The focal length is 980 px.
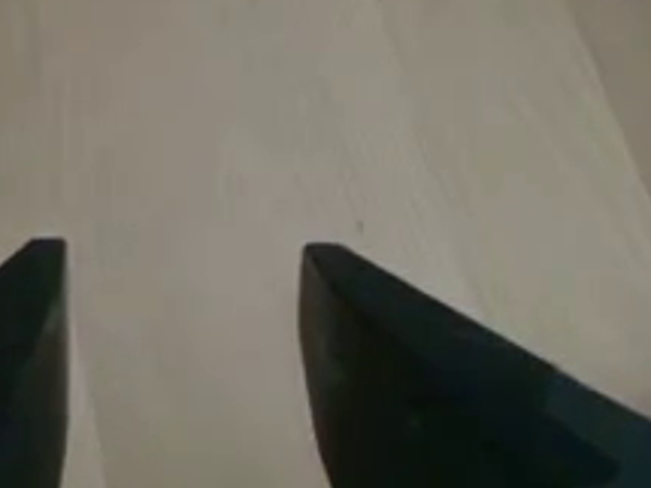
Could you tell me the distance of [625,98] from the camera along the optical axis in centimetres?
26.5

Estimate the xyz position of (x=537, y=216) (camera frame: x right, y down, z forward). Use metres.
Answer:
(0.048, -0.007, 0.254)

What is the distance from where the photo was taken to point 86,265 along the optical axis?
0.772ft

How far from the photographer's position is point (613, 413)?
7.8cm

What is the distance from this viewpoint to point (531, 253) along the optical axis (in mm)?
251

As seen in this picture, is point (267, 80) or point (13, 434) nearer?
point (13, 434)

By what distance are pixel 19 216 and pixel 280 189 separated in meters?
0.065

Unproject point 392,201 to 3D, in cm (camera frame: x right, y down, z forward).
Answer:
(1.5, -1.1, 25.0)

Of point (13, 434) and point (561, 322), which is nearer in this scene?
point (13, 434)

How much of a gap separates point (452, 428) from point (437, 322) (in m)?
0.016

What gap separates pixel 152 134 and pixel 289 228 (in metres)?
0.041

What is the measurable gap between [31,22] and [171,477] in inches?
4.78

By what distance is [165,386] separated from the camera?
0.231 m

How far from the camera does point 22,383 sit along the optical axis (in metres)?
0.075

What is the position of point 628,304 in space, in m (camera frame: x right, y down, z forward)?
(0.067, 0.013, 0.251)

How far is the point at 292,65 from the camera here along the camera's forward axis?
256mm

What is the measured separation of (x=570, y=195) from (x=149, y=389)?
0.365 feet

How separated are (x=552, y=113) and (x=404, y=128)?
3.7cm

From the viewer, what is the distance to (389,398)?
0.286 feet

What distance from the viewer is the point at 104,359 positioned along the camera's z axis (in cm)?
23.0
